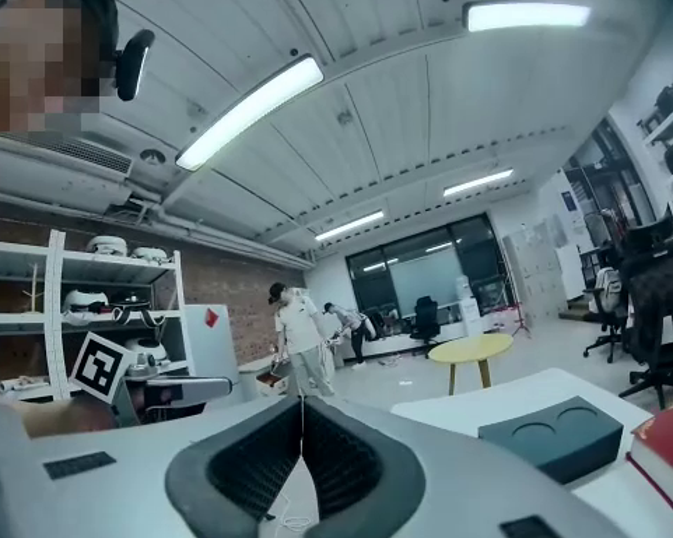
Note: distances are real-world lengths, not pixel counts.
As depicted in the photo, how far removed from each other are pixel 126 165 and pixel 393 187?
321.0cm

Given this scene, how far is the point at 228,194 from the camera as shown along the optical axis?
8.221 feet

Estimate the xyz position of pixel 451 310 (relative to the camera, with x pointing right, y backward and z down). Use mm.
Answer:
(2613, -4563, 891)

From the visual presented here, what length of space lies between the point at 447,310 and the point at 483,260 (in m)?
1.404

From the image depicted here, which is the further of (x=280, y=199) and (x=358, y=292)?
(x=358, y=292)

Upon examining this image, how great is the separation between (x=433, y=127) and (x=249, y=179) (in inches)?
89.51

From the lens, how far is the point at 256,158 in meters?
2.105

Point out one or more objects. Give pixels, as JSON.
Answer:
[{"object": "lid", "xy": [550, 439]}]

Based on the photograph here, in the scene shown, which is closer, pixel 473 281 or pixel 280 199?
pixel 280 199

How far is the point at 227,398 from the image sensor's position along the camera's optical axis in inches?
66.09

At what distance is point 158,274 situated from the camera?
5.250ft

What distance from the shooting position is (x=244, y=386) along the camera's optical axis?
221.8 cm

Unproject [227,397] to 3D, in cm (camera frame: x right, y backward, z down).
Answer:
(-105.6, -168.5, 126.9)

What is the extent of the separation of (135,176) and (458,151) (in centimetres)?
406.6

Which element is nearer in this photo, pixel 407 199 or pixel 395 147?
pixel 395 147

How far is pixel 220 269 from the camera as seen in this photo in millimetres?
2972

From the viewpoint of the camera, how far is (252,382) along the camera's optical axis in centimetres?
221.2

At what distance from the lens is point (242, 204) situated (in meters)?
2.814
